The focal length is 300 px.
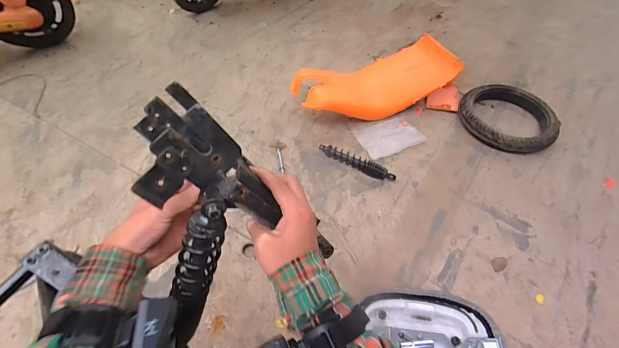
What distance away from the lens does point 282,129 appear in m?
1.200

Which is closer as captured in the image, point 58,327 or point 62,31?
point 58,327

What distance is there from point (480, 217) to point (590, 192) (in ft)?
1.519

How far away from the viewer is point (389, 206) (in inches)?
38.99

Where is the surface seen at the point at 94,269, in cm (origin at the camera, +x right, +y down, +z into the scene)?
(-21.3, 9.5, 30.4)

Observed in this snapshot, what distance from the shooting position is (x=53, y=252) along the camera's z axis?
40.6 centimetres

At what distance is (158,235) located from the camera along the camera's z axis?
0.336 metres

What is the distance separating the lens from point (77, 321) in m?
0.274

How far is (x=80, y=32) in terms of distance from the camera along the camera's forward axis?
1621 mm

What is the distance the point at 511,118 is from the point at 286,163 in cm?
99.5

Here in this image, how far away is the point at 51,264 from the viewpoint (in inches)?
15.79

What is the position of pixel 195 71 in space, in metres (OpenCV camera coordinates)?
(-0.537, -0.482, 1.436)

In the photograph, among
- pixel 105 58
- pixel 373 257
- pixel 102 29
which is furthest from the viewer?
pixel 102 29

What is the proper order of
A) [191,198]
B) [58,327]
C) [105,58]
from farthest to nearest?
[105,58], [191,198], [58,327]

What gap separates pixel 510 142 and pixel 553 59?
0.736m

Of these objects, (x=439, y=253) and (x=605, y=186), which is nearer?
(x=439, y=253)

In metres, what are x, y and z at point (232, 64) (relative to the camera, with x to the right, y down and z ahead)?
(-0.371, -0.526, 1.463)

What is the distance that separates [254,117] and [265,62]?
1.252 ft

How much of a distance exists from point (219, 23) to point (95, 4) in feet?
2.647

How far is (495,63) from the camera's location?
4.963ft

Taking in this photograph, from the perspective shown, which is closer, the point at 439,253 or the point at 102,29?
the point at 439,253

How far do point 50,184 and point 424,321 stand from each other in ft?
4.093

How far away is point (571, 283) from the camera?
85.3 centimetres
